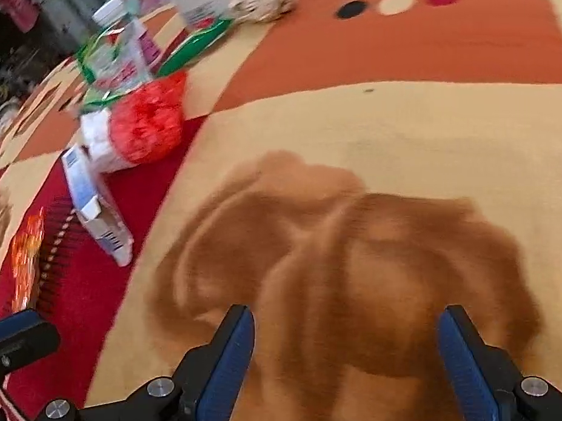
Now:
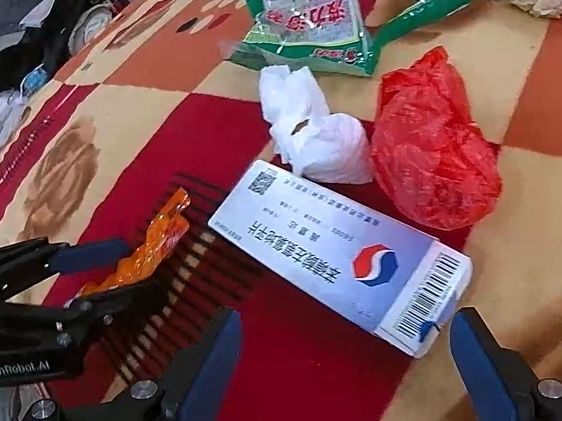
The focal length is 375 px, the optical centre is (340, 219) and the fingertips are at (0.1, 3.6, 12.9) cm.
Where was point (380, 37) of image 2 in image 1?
[159, 76]
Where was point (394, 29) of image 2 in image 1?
[168, 67]
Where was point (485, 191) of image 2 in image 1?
[164, 136]
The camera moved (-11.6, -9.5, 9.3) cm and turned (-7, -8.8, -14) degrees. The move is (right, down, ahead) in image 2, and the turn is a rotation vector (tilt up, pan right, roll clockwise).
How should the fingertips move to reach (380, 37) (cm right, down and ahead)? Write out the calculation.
In image 1: (159, 76)
Lens distortion: too large to triangulate
Depth by eye ≈ 24.0 cm
Right of the camera ≈ 2.8 cm
Down from the camera ≈ -12.8 cm
From the fingertips = (right, down, depth) − fingertips = (2.8, -12.8, 24.0) − (0.1, 3.6, 12.9) = (2.7, -16.4, 11.1) cm
Would the fingertips close on that exact spot? no
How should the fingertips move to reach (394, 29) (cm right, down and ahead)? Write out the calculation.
In image 1: (168, 67)
Lens distortion: too large to triangulate
Depth by eye ≈ 24.1 cm
Right of the camera ≈ 3.9 cm
Down from the camera ≈ -13.5 cm
From the fingertips = (right, down, depth) − fingertips = (3.9, -13.5, 24.1) − (0.1, 3.6, 12.9) = (3.8, -17.1, 11.2) cm
Would the fingertips close on that exact spot? no
